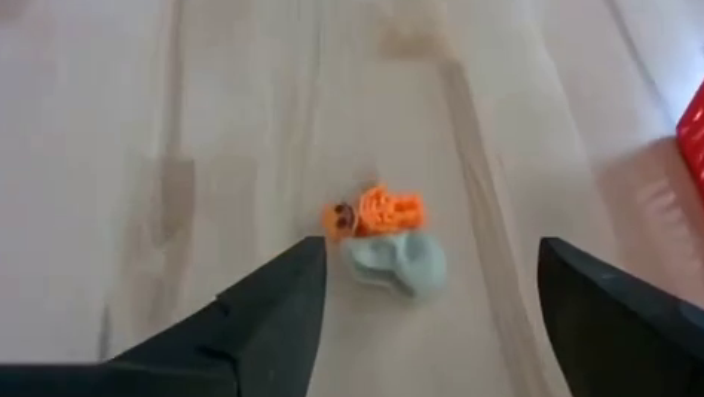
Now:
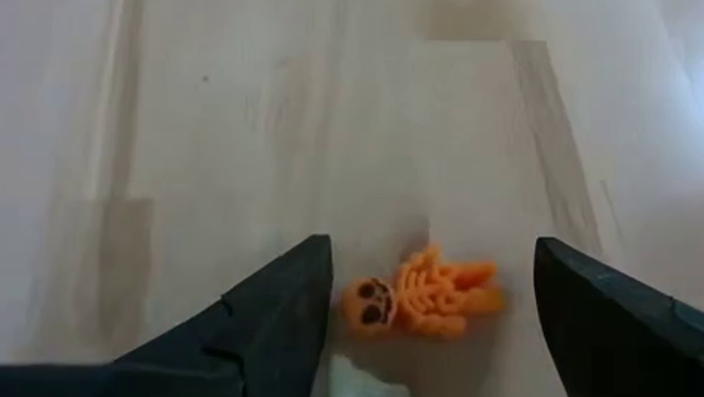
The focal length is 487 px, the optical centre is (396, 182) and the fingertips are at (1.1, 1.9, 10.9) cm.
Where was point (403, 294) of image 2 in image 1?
[361, 212]
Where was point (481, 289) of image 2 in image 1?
[410, 211]
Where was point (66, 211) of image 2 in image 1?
[136, 166]
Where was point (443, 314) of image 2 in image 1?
[386, 224]
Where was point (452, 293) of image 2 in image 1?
[392, 212]
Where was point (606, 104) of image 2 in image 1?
[502, 104]
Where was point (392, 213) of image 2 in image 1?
[355, 168]
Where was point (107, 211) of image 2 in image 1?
[165, 166]
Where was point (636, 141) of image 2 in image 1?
[522, 129]
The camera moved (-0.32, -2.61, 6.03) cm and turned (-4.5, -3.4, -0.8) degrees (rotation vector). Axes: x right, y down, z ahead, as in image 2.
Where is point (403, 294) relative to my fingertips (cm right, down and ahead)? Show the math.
Match in image 1: (361, 212)
Lens distortion: small
Without the rotation = (361, 212) rotated by (4.5, 3.4, 0.8) degrees = (390, 173)
Shift in y = 173 − 294 = -121 px
Pixels from centre = 173 − 182 = -9 px
Depth = (focal length × move down − pixels from centre × move ahead) ÷ shift = (487 × (-2.61) − (-9) × 6.03) ÷ (-121) = (-1271.07 − (-54.27)) ÷ (-121) = -1216.8 ÷ (-121) = 10.1 cm
Right of the camera = (x − centre x) × depth ÷ focal length = (403 − 396) × 10.1 ÷ 487 = 0.1 cm
Down from the camera = (y − centre y) × depth ÷ focal length = (294 − 182) × 10.1 ÷ 487 = 2.3 cm
Offset = (right, down, depth) − fingertips = (0.1, 2.3, 10.1) − (1.1, 1.9, 10.9) = (-1.0, 0.4, -0.8) cm
Would the fingertips close on that exact spot? yes
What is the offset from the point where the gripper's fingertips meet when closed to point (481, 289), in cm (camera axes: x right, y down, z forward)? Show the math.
Match in image 1: (410, 211)
Lens distortion: small
Without the rotation = (410, 211) rotated by (4.5, 3.4, 0.8) degrees = (439, 173)
Shift in y = 173 − 289 = -116 px
Pixels from centre = 173 − 182 = -9 px
Depth = (focal length × move down − pixels from centre × move ahead) ÷ shift = (487 × (-2.61) − (-9) × 6.03) ÷ (-116) = (-1271.07 − (-54.27)) ÷ (-116) = -1216.8 ÷ (-116) = 10.5 cm
Right of the camera = (x − centre x) × depth ÷ focal length = (481 − 396) × 10.5 ÷ 487 = 1.8 cm
Down from the camera = (y − centre y) × depth ÷ focal length = (289 − 182) × 10.5 ÷ 487 = 2.3 cm
Offset = (right, down, depth) − fingertips = (1.8, 2.3, 10.5) − (1.1, 1.9, 10.9) = (0.7, 0.4, -0.4) cm
Would the fingertips close on that exact spot? yes
